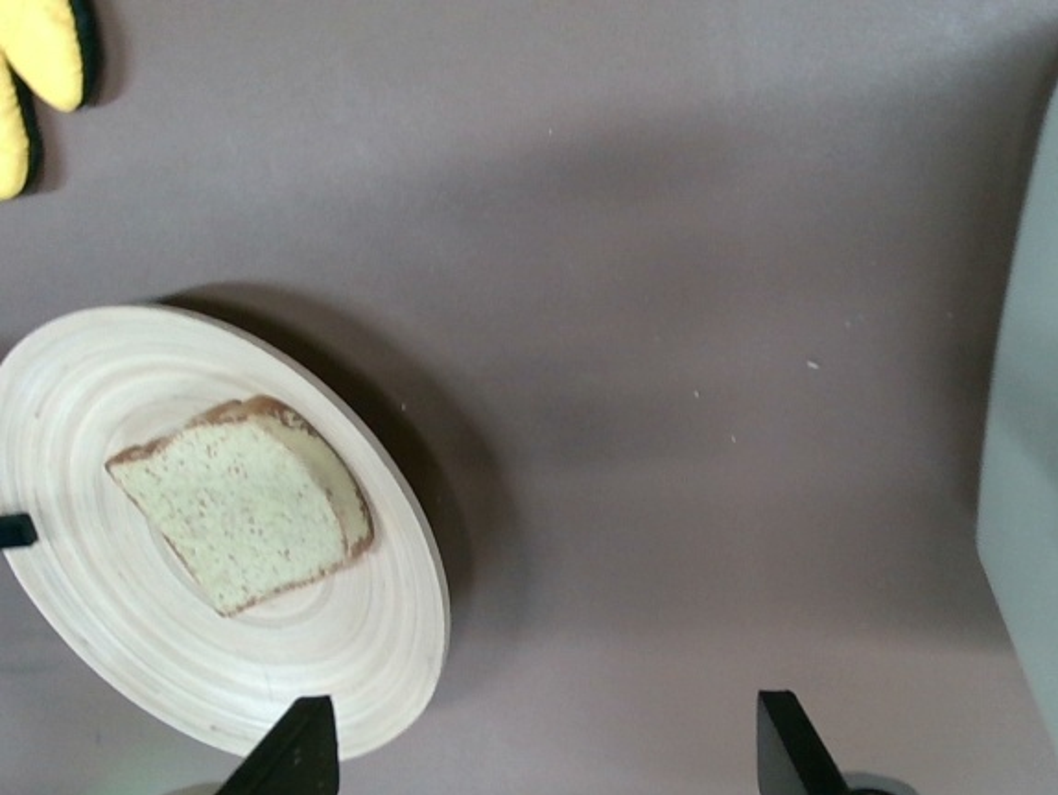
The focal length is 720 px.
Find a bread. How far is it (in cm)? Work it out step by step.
Position in the image: (255, 502)
Edge pixels: (189, 421), (313, 580)
Span in pixels = sqrt((313 - 189)^2 + (580 - 421)^2) = 202 px
True span ≈ 10.7 cm
Distance = focal length * true span / span in pixels = 720 * 10.7 / 202 = 38.1 cm
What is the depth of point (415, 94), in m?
0.307
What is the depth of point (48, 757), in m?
0.633
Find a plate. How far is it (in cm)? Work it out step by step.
Position in the image: (104, 379)
Edge pixels: (23, 340), (408, 726)
Span in pixels = sqrt((408 - 23)^2 + (726 - 340)^2) = 545 px
True span ≈ 29.6 cm
Distance = focal length * true span / span in pixels = 720 * 29.6 / 545 = 39.1 cm
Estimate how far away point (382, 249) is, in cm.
34.3
